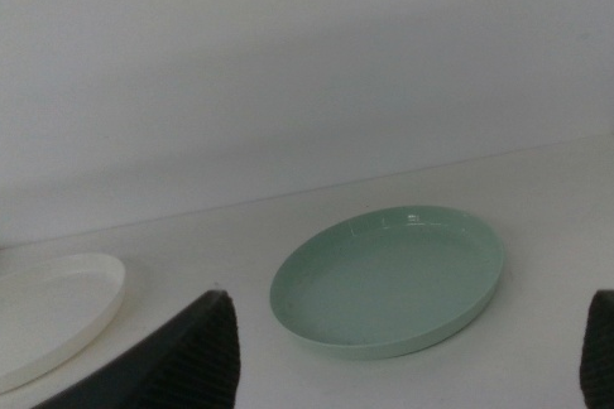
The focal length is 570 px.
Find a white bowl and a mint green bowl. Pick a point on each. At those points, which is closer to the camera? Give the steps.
White bowl: at (46, 314), depth ≈ 52.5 cm
Mint green bowl: at (389, 279), depth ≈ 45.6 cm
Depths: 45.6 < 52.5
Answer: mint green bowl
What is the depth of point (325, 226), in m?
0.57
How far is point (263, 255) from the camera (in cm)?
54.4
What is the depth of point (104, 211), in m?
0.67
